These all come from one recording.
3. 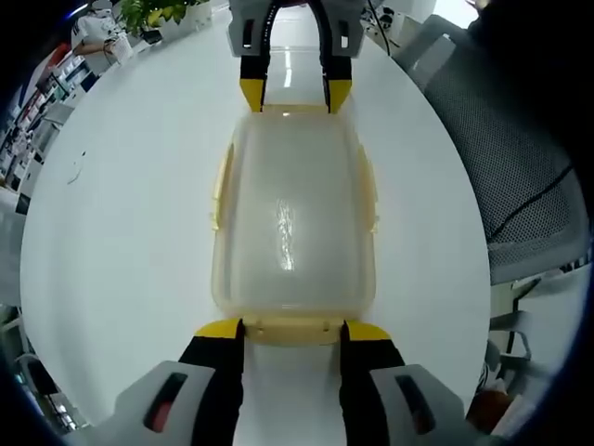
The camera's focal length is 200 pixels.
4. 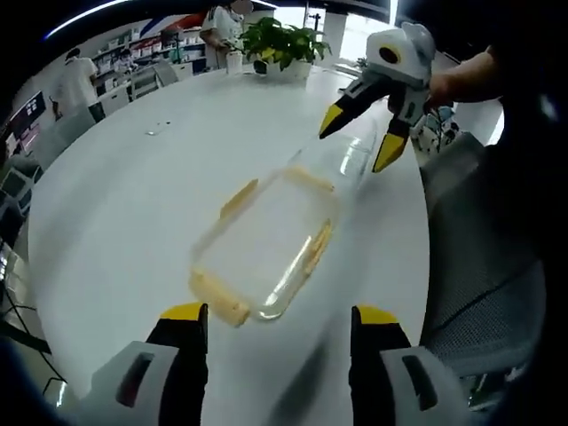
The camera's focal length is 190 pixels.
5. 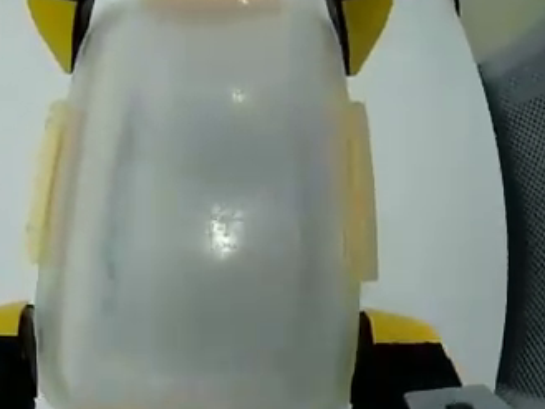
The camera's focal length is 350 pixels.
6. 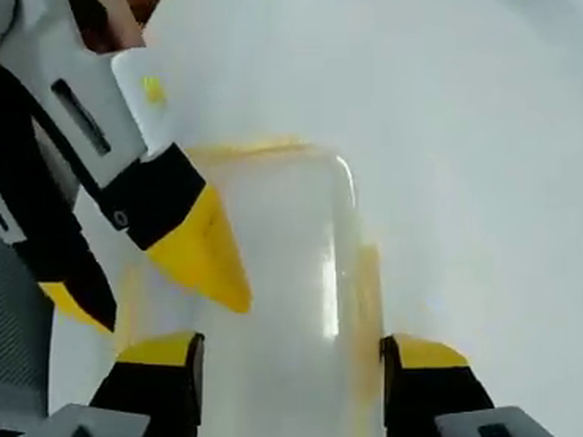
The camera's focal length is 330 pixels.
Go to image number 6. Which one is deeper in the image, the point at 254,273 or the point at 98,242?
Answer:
the point at 98,242
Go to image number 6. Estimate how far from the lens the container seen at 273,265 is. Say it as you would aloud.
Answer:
twenty-one centimetres
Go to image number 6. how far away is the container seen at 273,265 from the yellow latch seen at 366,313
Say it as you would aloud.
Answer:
seven centimetres
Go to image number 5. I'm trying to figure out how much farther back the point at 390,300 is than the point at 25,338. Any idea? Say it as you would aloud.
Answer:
ten centimetres
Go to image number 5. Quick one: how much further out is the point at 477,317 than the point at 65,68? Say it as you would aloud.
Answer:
seven centimetres
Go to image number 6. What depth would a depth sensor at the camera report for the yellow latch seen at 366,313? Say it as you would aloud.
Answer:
nineteen centimetres
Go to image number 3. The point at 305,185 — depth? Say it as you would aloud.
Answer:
fifteen centimetres
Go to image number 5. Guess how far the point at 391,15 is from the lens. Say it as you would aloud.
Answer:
twenty-two centimetres
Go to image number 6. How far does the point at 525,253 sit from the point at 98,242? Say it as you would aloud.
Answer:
thirty-two centimetres
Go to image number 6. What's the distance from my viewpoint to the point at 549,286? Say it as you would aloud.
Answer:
seventeen centimetres
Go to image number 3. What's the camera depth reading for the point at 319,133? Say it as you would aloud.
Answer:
sixteen centimetres
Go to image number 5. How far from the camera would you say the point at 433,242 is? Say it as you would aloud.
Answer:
nineteen centimetres
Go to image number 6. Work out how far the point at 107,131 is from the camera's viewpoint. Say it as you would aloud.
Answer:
eight centimetres
